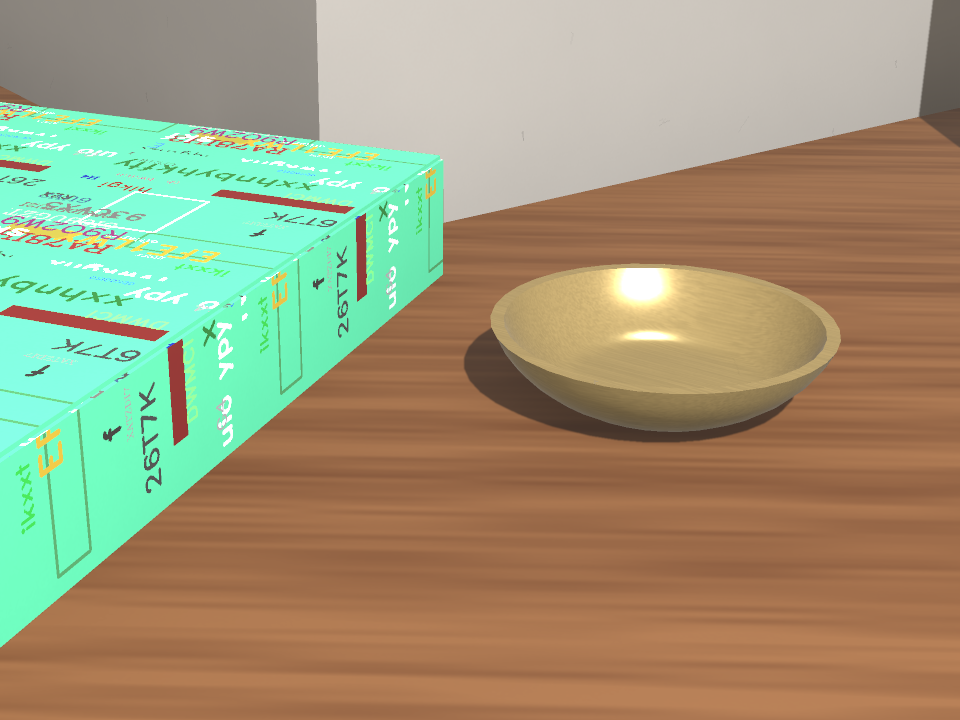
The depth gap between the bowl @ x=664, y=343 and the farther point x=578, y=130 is 116 mm.
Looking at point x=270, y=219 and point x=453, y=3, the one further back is point x=453, y=3.
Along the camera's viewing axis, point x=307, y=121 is 456 mm out.
